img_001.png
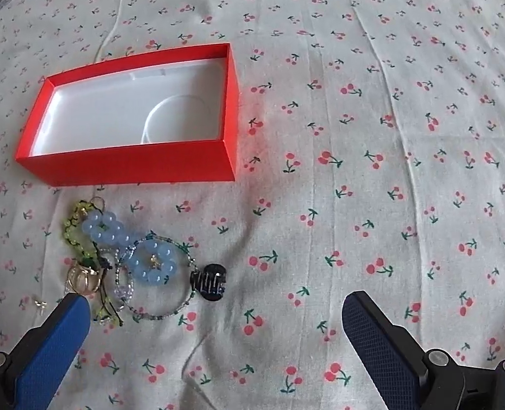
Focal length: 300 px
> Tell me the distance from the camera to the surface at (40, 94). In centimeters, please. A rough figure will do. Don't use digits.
Twenty-one centimetres
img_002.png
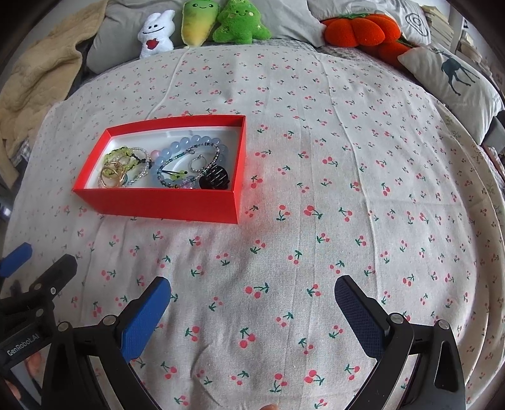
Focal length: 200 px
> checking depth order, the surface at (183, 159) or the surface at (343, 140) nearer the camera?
The surface at (183, 159)
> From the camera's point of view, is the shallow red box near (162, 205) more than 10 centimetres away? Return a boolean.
True
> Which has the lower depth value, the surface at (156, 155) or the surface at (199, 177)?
The surface at (199, 177)
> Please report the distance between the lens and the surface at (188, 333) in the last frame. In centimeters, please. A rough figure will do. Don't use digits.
Thirteen centimetres
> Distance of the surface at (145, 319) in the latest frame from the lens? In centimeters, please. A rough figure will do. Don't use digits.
Seven centimetres
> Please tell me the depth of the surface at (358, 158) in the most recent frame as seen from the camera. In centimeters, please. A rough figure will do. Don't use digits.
Twenty-two centimetres
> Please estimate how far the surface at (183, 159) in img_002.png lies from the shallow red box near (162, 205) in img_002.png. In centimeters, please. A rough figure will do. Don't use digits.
Five centimetres
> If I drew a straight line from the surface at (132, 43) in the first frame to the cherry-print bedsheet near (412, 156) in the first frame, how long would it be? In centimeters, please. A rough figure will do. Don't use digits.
Thirty centimetres
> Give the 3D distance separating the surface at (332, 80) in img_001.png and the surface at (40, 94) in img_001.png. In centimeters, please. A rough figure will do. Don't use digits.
Twenty-seven centimetres
